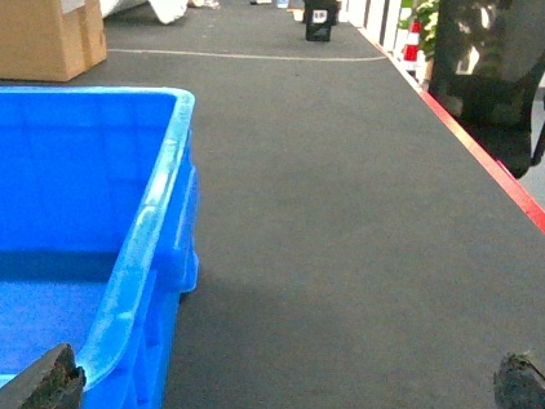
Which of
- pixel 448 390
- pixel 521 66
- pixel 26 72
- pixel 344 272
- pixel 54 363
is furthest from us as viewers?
pixel 521 66

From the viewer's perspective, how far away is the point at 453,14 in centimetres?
208.1

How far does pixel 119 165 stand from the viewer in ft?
1.459

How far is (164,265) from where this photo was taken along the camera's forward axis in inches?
10.58

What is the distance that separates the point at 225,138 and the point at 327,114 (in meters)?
0.230

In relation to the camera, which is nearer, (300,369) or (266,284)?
(300,369)

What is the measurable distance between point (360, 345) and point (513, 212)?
1.162ft

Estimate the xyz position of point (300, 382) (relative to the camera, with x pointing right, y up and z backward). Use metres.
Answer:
(0.021, -0.136, -0.385)

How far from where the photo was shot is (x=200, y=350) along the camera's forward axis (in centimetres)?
40.8

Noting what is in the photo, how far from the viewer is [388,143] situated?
882mm

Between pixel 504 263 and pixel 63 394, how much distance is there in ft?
1.804

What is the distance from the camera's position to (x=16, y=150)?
0.437 meters

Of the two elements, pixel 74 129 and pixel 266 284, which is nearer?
pixel 74 129

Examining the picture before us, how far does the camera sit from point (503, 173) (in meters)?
0.776

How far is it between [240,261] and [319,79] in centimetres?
77.2

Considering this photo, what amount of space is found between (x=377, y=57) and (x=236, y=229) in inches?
39.50

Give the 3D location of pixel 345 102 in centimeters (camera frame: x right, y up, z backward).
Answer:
(14.4, 20.3, -106.5)

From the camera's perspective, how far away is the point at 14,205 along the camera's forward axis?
0.464 metres

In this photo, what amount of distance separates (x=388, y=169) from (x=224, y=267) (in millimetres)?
366

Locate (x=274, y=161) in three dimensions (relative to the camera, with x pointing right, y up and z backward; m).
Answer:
(0.002, 0.064, -0.794)

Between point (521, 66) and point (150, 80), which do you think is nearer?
point (150, 80)

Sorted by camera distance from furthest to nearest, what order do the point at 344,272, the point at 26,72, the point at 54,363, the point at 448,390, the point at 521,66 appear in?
the point at 521,66
the point at 26,72
the point at 344,272
the point at 448,390
the point at 54,363

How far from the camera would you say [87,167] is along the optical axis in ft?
1.460
